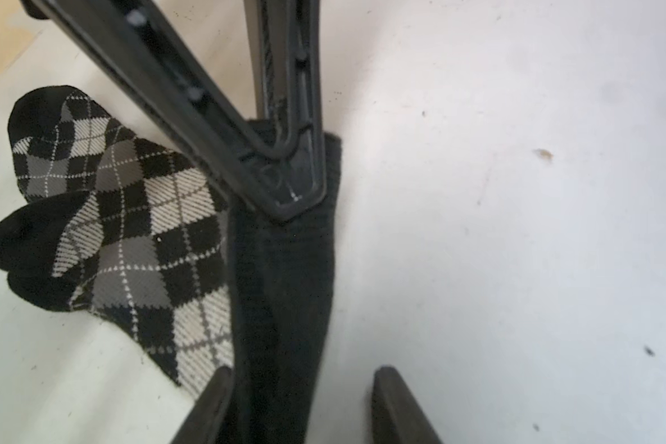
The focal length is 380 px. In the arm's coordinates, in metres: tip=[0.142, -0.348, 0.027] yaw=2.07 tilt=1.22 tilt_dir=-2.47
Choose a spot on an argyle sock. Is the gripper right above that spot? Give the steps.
Argyle sock: pixel (143, 235)
Going straight down, the gripper lands at: (331, 407)
Error right in the picture ≈ -0.079 m
Error up in the picture ≈ 0.067 m
Picture right, in the arm's axes = (cos(yaw), sin(yaw)) = (cos(2.07), sin(2.07)) = (-0.479, 0.878)
Picture up, in the arm's axes = (-sin(yaw), cos(yaw)) = (-0.878, -0.479)
Move = error right * picture right + error up * picture up = -0.079 * (-0.479, 0.878) + 0.067 * (-0.878, -0.479) = (-0.021, -0.101) m
Goal = tip + move = (0.142, -0.348) + (-0.021, -0.101) = (0.121, -0.449) m
Length of the move = sqrt((-0.021)^2 + (-0.101)^2) = 0.103 m
Lined up (within 0.02 m)? 0.103 >= 0.02, so no
